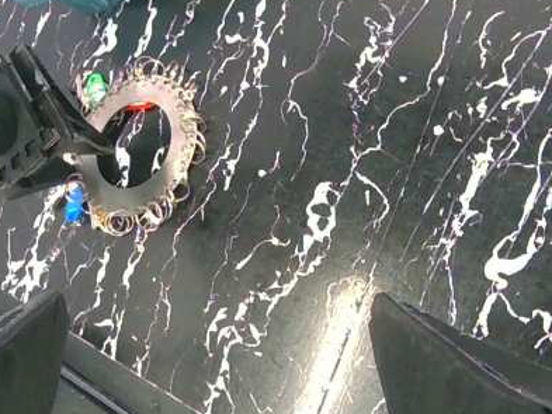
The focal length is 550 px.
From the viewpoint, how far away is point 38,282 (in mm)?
540

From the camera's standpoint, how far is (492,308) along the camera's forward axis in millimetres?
347

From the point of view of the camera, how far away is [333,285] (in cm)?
39.6

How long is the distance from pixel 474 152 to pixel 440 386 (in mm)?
296

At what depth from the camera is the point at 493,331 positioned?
1.126ft

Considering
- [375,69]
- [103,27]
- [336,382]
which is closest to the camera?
[336,382]

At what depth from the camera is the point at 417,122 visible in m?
0.396

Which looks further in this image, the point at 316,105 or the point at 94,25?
the point at 94,25

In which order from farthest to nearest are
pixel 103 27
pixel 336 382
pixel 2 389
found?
pixel 103 27 → pixel 336 382 → pixel 2 389

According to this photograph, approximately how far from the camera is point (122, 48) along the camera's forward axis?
1.830 feet

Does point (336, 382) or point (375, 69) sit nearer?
point (336, 382)

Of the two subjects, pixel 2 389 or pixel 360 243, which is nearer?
pixel 2 389

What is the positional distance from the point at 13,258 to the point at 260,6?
1.192 ft

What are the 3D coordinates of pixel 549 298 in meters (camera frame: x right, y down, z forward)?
(0.160, 0.054, 0.334)

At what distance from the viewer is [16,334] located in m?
0.106

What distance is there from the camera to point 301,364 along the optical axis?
39.3cm

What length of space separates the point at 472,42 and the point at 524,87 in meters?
0.049

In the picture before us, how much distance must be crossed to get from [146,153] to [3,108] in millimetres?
132

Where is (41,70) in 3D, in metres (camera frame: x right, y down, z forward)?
(-0.191, -0.111, 0.435)

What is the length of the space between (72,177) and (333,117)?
0.897 ft

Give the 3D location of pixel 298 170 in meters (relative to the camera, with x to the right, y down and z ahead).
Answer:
(0.017, -0.028, 0.431)

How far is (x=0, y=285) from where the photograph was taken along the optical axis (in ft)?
1.860

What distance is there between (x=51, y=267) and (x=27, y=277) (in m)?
0.037
